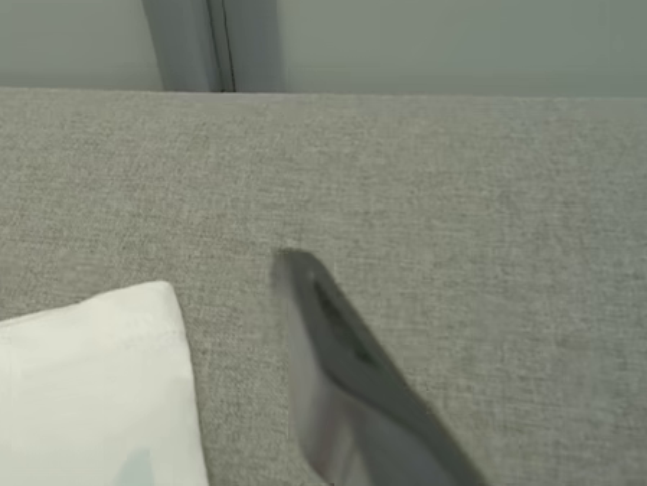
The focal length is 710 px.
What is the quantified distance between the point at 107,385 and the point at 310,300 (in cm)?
8.8

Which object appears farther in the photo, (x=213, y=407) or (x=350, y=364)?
(x=213, y=407)

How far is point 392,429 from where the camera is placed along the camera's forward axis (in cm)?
8.0

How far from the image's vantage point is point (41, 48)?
0.537 meters

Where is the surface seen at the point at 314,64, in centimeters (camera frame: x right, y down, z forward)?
(-0.7, -13.9, 56.4)

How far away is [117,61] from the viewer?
1.793 ft

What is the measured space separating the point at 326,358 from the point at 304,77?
0.505m

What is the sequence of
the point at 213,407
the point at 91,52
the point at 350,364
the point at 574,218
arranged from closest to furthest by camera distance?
1. the point at 350,364
2. the point at 213,407
3. the point at 574,218
4. the point at 91,52

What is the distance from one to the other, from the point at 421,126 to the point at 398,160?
0.017 metres

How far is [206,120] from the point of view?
0.231m

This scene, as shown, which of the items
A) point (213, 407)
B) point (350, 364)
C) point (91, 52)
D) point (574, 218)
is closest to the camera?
point (350, 364)

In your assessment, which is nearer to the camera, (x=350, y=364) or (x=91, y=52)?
(x=350, y=364)

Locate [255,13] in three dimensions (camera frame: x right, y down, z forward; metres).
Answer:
(-0.047, -0.165, 0.512)

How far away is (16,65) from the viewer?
55.0 cm

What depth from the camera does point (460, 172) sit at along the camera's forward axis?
216mm

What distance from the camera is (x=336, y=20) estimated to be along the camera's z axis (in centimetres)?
53.4

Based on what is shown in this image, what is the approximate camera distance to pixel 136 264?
7.48 inches

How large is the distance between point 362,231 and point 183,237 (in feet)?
0.157

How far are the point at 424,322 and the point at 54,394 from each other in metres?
0.090

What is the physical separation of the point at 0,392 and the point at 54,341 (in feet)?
0.061

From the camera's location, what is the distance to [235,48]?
21.14 inches

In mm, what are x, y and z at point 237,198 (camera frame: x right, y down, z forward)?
(-24, -13, 207)

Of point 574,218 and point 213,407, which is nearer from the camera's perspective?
point 213,407
